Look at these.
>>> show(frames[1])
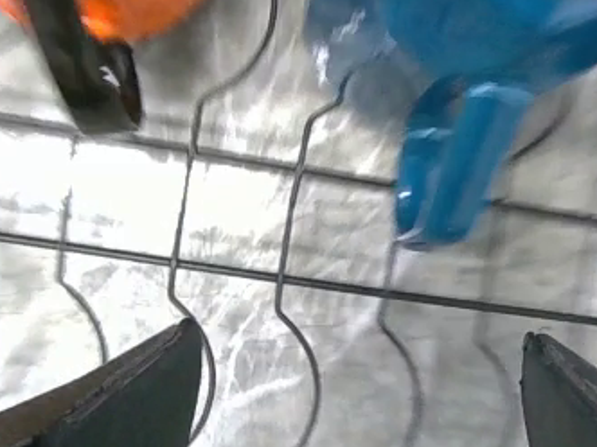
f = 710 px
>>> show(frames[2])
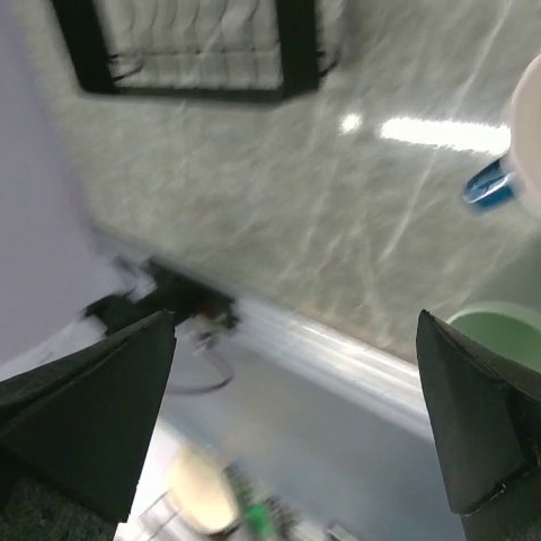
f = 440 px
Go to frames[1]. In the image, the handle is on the left.
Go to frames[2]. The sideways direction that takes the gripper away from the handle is left.
